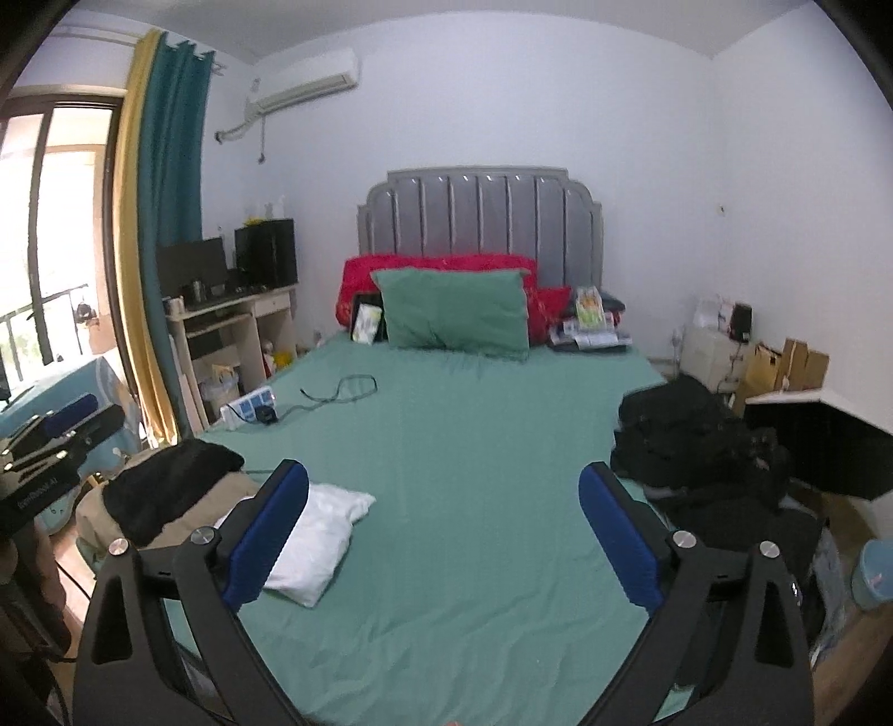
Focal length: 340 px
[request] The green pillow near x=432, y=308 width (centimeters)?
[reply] 32.6 cm
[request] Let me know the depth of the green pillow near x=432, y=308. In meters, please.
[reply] 1.407 m
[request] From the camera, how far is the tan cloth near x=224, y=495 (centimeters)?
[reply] 52.7 cm
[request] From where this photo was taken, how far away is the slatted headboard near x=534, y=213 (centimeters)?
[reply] 176.2 cm
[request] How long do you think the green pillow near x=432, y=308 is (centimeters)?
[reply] 61.3 cm
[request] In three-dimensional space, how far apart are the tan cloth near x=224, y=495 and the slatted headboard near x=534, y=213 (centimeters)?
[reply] 191.3 cm
